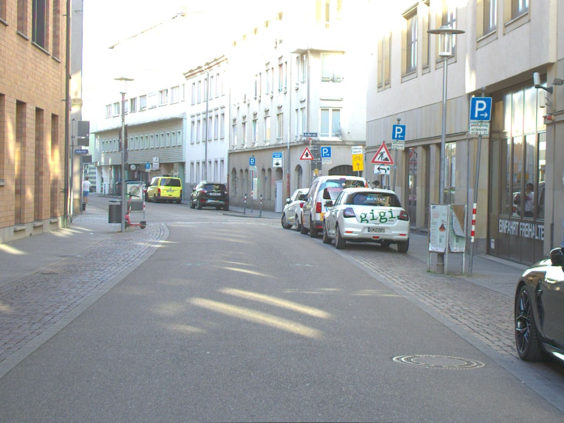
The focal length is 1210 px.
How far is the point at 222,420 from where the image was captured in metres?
7.52

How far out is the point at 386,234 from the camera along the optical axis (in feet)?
93.1

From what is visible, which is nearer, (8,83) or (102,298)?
(102,298)

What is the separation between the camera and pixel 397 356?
34.0ft

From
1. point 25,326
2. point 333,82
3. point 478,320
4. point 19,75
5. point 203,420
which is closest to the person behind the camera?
point 203,420

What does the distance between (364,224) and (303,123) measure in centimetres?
3303

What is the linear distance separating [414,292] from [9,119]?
15116mm

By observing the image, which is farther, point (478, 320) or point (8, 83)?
point (8, 83)

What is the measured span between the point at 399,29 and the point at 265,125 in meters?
29.4

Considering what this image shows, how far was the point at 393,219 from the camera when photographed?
93.0 feet

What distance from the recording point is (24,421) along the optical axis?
24.7 ft

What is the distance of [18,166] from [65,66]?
8.03 meters

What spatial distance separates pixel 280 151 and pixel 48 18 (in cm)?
3300

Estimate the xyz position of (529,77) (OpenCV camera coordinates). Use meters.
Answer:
(5.61, -3.02, 27.30)

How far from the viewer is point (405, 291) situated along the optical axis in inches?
657

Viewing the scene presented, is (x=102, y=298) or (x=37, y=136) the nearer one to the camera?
(x=102, y=298)

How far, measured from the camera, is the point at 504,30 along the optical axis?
27947 millimetres

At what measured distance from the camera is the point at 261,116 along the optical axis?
7239 centimetres

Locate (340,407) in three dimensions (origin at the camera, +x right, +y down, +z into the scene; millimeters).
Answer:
(386, 1287, 7973)

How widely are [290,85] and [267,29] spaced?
753 cm

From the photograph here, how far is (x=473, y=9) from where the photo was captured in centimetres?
3209

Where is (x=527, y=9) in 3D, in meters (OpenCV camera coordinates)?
(5.34, -4.36, 26.15)

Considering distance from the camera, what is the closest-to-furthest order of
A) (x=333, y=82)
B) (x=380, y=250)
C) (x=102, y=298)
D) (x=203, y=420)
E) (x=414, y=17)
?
1. (x=203, y=420)
2. (x=102, y=298)
3. (x=380, y=250)
4. (x=414, y=17)
5. (x=333, y=82)
